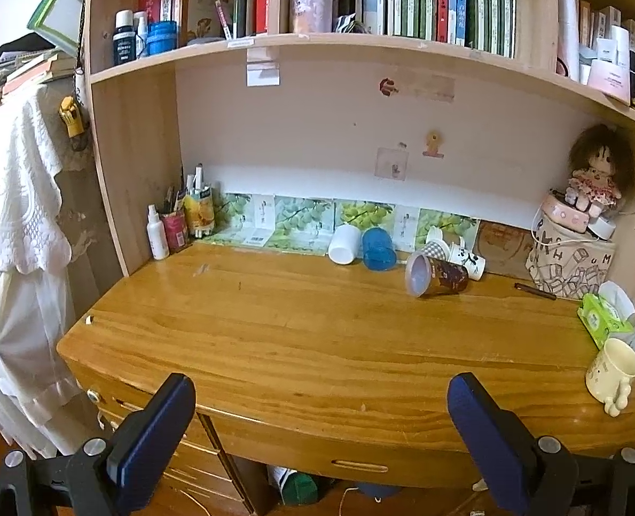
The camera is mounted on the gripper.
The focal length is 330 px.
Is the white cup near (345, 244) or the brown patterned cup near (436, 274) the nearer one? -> That would be the brown patterned cup.
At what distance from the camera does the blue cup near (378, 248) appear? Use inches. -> It's 27.6 inches away.
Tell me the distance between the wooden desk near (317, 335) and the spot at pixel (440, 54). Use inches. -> Roughly 18.3 inches in a straight line.
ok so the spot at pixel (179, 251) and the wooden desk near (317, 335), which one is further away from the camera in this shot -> The spot at pixel (179, 251), I'd say.
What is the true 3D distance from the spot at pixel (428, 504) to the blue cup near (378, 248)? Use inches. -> The distance is about 34.2 inches.
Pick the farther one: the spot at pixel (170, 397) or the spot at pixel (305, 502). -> The spot at pixel (305, 502) is farther.
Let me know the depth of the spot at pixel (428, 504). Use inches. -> It's roughly 32.1 inches from the lens.
